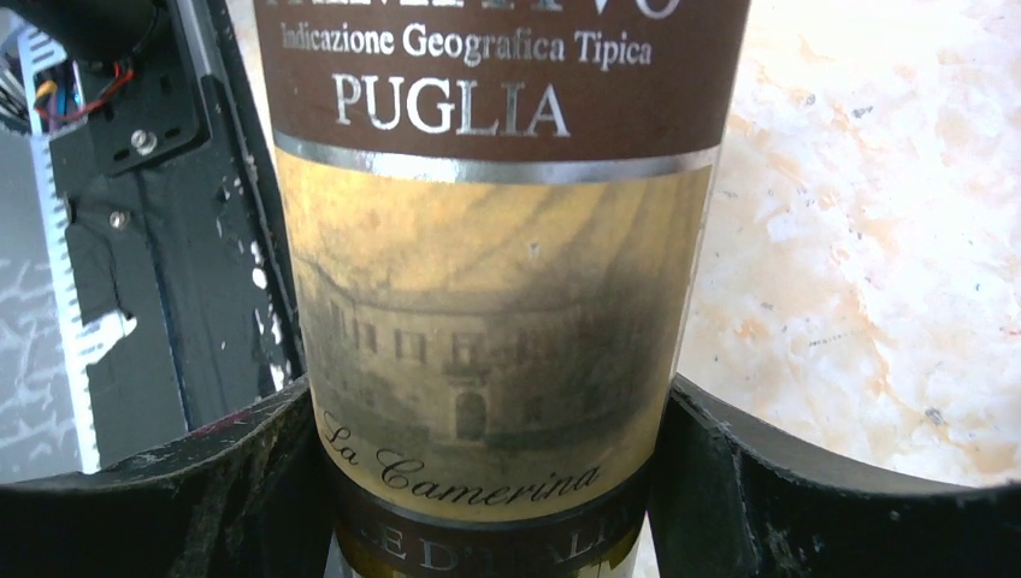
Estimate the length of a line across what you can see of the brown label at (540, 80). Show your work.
Real size: about 6.6 cm
Edge pixels: (266, 80), (732, 80)
Size in pixels = 732 - 266 = 466 px
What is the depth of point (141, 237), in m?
0.307
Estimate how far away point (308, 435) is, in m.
0.101
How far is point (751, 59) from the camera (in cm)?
28.3
